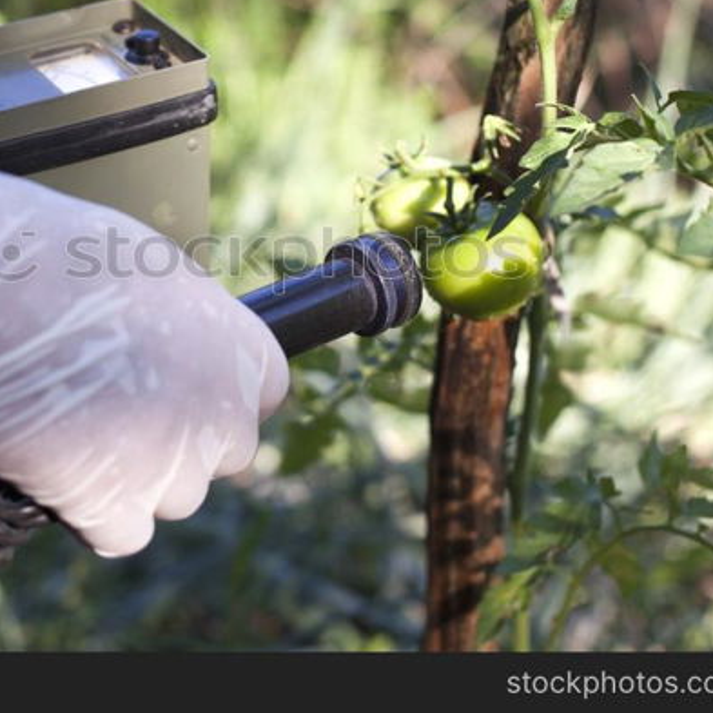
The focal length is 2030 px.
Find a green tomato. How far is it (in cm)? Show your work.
Location: (485, 267)
Opposite edges: (429, 287), (541, 247)
Span in pixels = √((541 − 429)² + (287 − 247)²) = 119 px
Actual span ≈ 5.7 cm
Distance = focal length × actual span / span in pixels = 2030 × 5.7 / 119 = 97.2 cm
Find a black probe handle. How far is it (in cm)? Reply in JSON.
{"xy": [11, 517], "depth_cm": 91.3}
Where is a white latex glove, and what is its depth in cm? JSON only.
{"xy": [60, 351], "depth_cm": 89.4}
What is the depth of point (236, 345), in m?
0.94
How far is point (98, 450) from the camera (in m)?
0.91
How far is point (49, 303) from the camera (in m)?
0.89
